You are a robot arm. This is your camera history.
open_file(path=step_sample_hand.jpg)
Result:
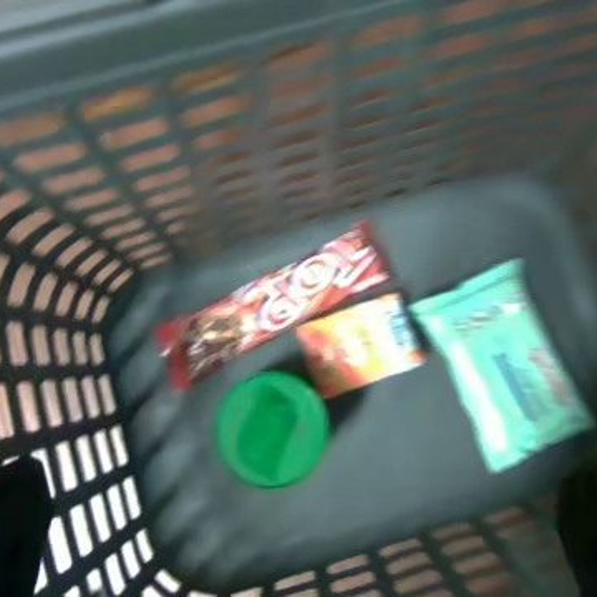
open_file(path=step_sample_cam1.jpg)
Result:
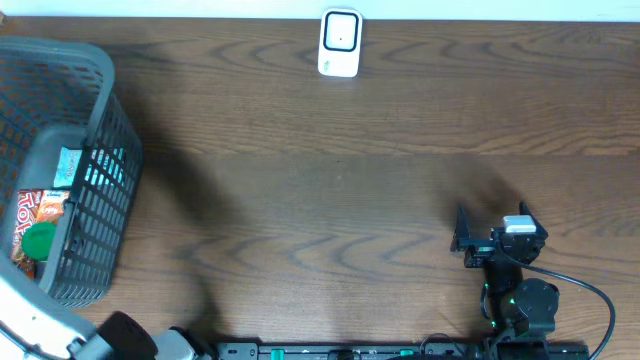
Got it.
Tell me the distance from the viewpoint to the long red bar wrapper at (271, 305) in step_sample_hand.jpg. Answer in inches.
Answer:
The picture puts the long red bar wrapper at (271, 305) in step_sample_hand.jpg at a depth of 15.0 inches.
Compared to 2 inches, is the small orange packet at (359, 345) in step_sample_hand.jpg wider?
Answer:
Yes.
